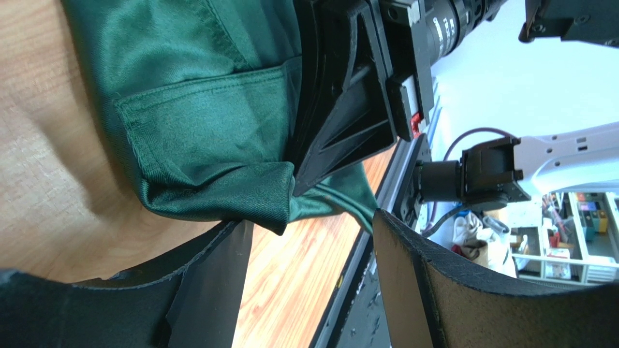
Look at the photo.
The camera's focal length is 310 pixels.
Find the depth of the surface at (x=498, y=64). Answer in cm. It's 61.2 cm away.
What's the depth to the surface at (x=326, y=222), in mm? Roughly 277 mm.
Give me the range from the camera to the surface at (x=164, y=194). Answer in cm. I'd estimate 14.4 cm.
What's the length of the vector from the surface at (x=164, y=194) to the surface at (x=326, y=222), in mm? ~158 mm
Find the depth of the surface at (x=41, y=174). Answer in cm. Roughly 11.1 cm from the viewpoint.
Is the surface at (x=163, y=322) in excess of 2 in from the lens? yes
